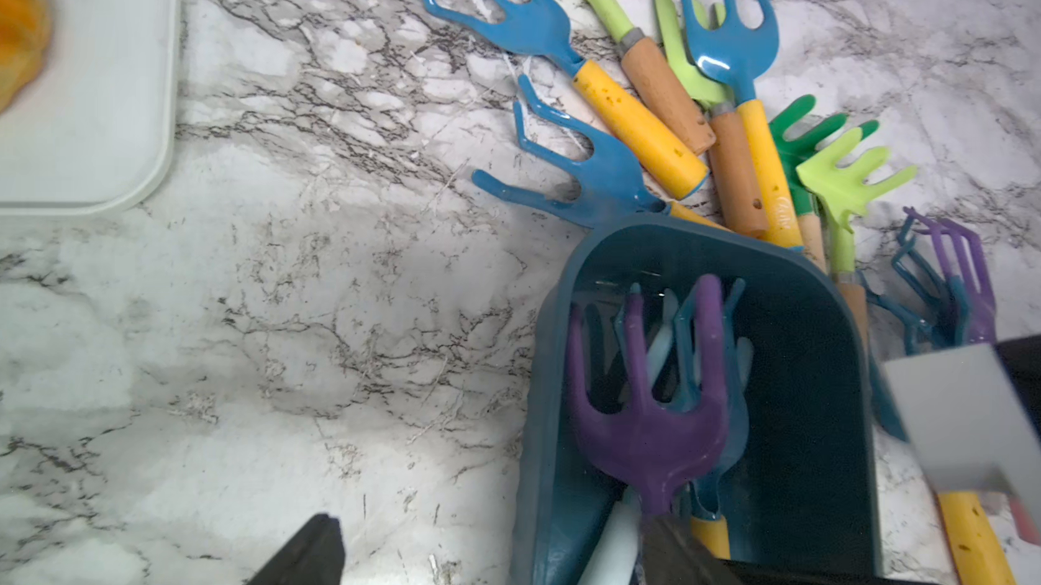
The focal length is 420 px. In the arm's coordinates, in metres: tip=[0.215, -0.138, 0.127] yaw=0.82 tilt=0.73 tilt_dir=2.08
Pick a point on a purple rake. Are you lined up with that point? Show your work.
Purple rake: at (651, 428)
Going straight down, the gripper lands at: (422, 459)
Gap right in the picture ~ 0.106 m
Gap up in the picture ~ 0.014 m
Picture right, in the arm's axes = (cos(yaw), sin(yaw)) = (cos(0.82), sin(0.82)) = (0.682, 0.731)
Picture up, in the arm's axes = (-sin(yaw), cos(yaw)) = (-0.731, 0.682)
Move = gap right * picture right + gap up * picture up = 0.106 * (0.682, 0.731) + 0.014 * (-0.731, 0.682) = (0.062, 0.087) m
Goal = tip + move = (0.215, -0.138) + (0.062, 0.087) = (0.277, -0.051) m
Distance to move = sqrt(0.062**2 + 0.087**2) = 0.107 m
Lined up (within 0.02 m)? 0.107 >= 0.02, so no
